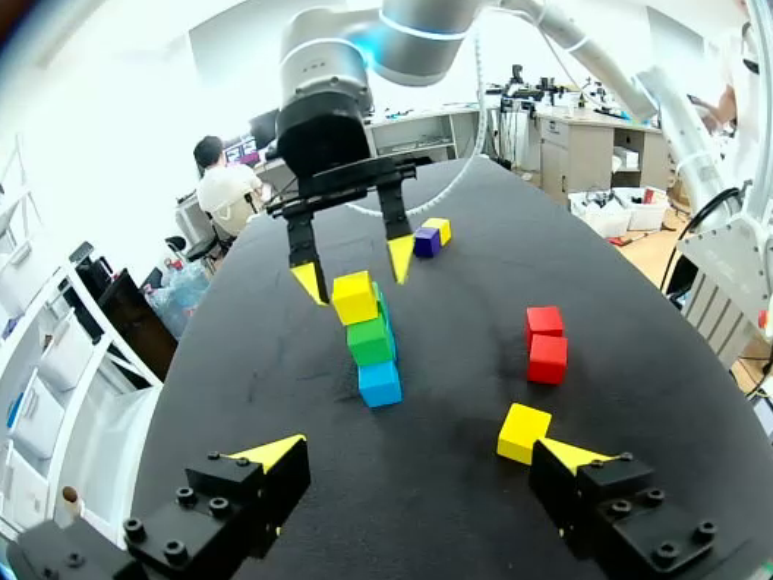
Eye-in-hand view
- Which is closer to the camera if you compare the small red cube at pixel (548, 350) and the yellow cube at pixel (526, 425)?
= yellow cube
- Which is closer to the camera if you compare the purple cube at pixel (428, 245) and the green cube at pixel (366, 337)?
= green cube
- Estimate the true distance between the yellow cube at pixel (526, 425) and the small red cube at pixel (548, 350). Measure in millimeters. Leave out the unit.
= 72
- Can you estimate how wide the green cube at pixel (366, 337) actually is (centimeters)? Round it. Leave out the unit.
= 3
